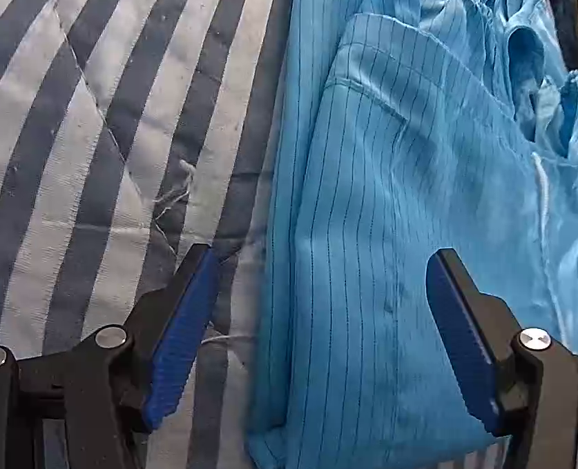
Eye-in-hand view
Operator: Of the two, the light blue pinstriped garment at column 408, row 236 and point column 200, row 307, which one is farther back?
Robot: the light blue pinstriped garment at column 408, row 236
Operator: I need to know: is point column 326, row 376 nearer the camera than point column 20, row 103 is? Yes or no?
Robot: no
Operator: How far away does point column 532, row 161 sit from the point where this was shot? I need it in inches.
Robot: 9.0 inches
